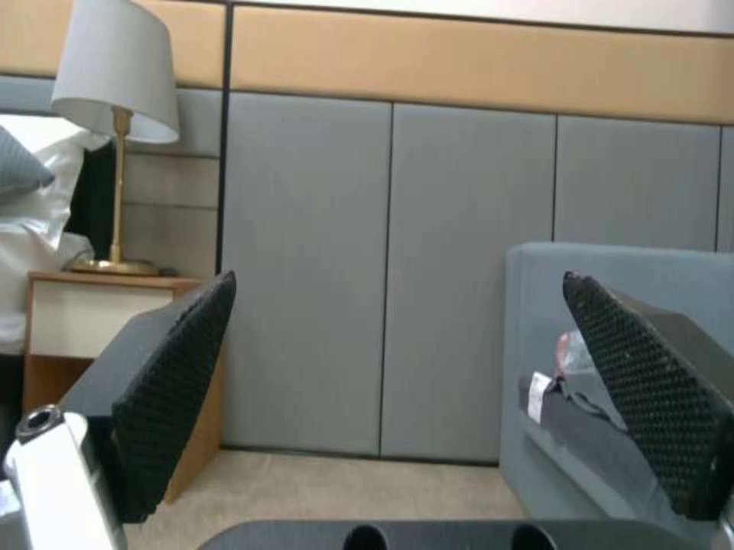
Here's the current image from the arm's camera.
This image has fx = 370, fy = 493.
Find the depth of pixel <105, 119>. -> about 1.11m
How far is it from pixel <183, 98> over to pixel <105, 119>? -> about 0.23m
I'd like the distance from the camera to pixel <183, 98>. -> about 1.22m
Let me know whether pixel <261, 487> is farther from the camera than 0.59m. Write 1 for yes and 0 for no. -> 1
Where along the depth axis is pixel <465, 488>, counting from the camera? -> about 1.19m
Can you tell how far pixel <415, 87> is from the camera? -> about 1.21m
